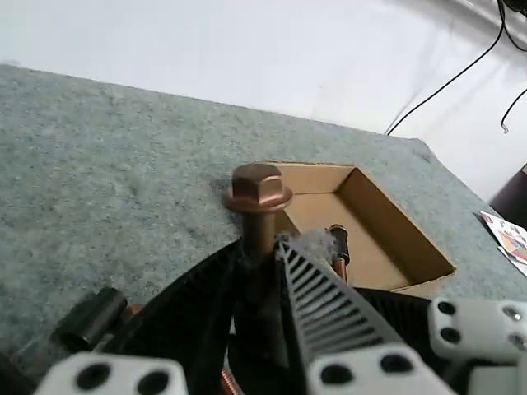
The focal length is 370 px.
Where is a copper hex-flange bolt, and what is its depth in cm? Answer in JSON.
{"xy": [257, 195], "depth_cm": 10.3}
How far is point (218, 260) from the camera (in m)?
0.119
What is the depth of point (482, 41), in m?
0.638
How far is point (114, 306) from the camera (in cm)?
20.3
